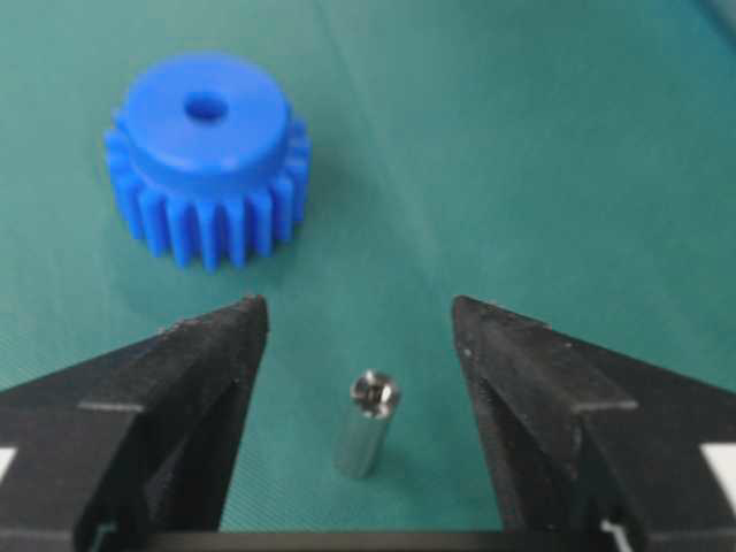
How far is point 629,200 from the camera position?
11.28 inches

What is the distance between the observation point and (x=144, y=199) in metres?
0.224

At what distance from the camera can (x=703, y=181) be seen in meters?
0.297

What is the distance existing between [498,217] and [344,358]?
3.28 inches

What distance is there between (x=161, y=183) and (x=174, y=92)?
0.030 m

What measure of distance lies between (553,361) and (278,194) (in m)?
0.144

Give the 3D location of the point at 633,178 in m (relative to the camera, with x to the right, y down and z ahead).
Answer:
(0.106, -0.042, 0.293)

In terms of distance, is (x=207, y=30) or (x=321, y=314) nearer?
(x=321, y=314)

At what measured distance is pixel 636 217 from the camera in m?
0.282

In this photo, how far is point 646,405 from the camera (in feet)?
0.289

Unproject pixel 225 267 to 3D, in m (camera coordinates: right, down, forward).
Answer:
(-0.045, -0.007, 0.247)

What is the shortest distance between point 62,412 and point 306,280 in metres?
0.164

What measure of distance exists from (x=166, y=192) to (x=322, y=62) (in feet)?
0.381

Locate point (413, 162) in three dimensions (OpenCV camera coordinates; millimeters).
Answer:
(19, -47, 284)

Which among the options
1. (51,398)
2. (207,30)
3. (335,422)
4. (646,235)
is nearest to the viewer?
(51,398)

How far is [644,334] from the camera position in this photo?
0.825 feet

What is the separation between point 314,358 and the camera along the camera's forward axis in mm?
232

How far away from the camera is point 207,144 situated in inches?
8.61

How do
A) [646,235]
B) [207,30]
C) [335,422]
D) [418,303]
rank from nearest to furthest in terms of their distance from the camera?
[335,422], [418,303], [646,235], [207,30]

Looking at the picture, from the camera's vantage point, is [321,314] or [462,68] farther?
[462,68]

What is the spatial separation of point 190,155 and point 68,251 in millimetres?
60

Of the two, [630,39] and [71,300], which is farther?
[630,39]

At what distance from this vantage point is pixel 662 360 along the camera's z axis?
9.69 inches
